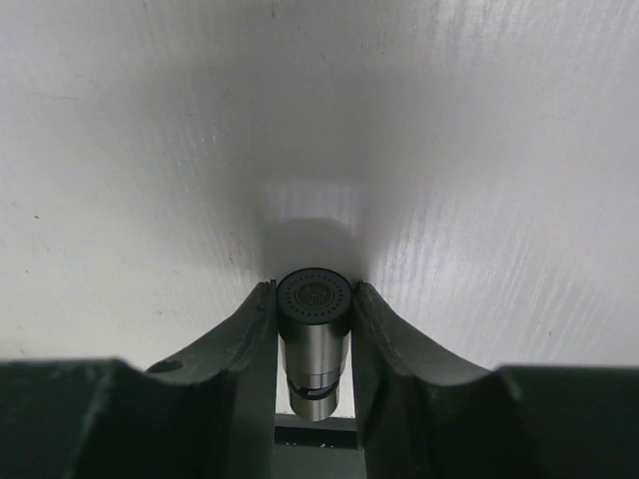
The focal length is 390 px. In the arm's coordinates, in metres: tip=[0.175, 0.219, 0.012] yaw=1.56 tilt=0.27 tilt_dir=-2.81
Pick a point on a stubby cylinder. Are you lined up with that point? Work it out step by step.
Stubby cylinder: at (314, 294)
Where the gripper would land: (317, 290)
Error right in the picture ~ 0.000 m
Error up in the picture ~ 0.008 m
Picture right, in the arm's axes = (cos(yaw), sin(yaw)) = (cos(1.56), sin(1.56)) = (0.011, 1.000)
Picture up, in the arm's axes = (-sin(yaw), cos(yaw)) = (-1.000, 0.011)
Move = error right * picture right + error up * picture up = 0.000 * (0.011, 1.000) + 0.008 * (-1.000, 0.011) = (-0.008, 0.000) m
New position = tip + move = (0.175, 0.219) + (-0.008, 0.000) = (0.167, 0.219) m
Distance to move = sqrt((-0.008)**2 + 0.000**2) = 0.008 m
Lined up (within 0.02 m)? 0.008 < 0.02, so yes
